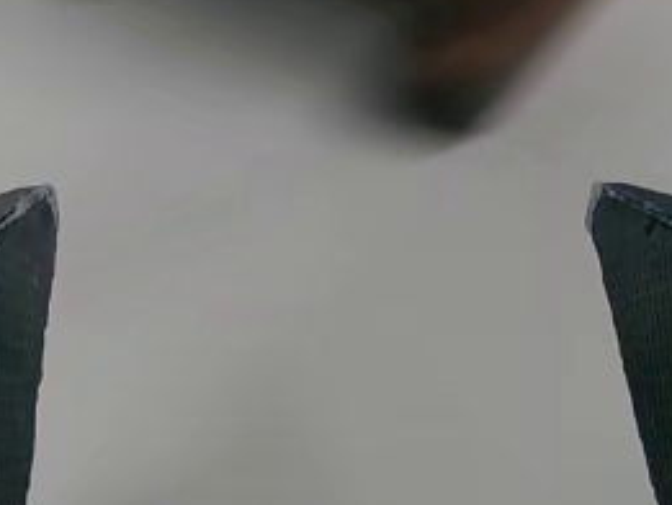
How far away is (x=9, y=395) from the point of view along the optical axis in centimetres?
8.5

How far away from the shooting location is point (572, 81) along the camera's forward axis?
0.231 metres

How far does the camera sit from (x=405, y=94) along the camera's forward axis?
0.723 feet

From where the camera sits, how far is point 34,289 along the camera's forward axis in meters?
0.095

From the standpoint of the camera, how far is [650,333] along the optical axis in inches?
3.76

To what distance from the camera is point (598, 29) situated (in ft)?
0.802
